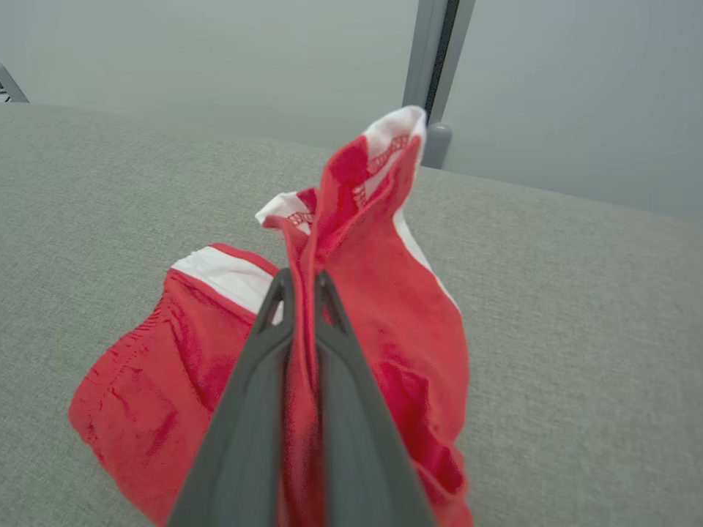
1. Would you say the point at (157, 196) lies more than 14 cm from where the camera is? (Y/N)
Y
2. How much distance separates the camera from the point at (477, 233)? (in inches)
11.4 in
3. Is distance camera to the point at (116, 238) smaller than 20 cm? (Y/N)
N
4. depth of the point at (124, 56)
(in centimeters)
63.9 cm
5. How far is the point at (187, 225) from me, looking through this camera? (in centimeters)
27.3 cm
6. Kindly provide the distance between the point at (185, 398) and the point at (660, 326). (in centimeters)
28.6 cm
